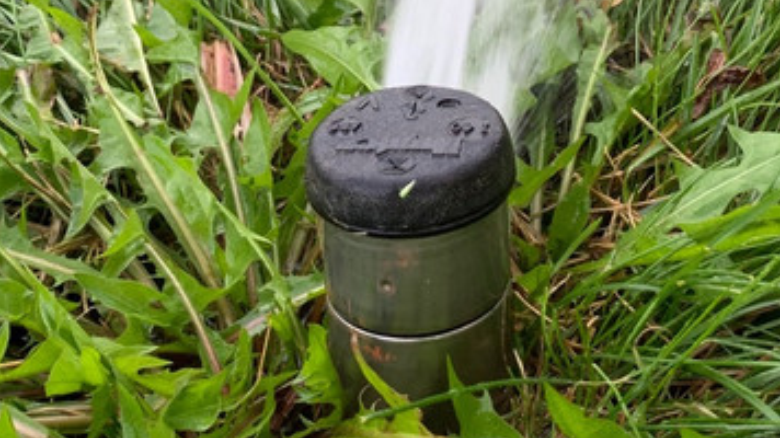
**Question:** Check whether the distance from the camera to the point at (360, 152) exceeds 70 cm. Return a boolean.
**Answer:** False

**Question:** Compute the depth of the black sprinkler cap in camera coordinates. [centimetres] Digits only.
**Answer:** 38.1

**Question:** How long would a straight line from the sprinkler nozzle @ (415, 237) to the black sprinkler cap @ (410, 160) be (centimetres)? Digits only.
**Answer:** 1.5

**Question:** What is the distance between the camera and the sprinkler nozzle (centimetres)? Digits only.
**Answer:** 38.0

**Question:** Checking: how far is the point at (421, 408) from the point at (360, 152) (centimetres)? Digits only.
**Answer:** 6.4

